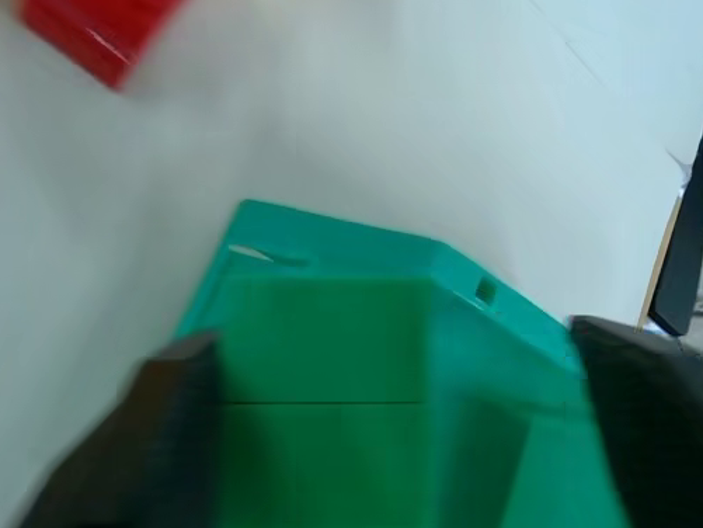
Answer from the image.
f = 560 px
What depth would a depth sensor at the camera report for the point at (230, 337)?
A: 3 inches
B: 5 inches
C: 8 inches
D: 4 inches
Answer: D
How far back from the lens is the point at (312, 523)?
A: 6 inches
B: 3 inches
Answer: B
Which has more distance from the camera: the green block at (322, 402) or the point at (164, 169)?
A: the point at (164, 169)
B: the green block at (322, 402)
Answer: A
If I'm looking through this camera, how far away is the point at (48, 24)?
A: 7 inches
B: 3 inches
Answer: A
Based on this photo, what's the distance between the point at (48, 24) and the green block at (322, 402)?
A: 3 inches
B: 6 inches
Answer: B
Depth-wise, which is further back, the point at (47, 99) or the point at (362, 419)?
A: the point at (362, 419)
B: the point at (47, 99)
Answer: B
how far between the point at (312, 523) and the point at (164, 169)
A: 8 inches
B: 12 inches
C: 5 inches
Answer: C
